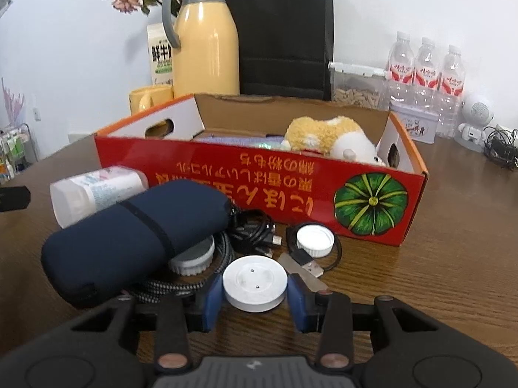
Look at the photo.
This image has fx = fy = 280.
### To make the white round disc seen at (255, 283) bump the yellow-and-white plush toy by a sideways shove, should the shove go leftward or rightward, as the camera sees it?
rightward

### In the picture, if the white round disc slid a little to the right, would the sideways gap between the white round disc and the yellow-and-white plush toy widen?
no

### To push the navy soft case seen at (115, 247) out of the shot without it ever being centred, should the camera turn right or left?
right

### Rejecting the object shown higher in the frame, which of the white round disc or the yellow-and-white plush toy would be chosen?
the white round disc

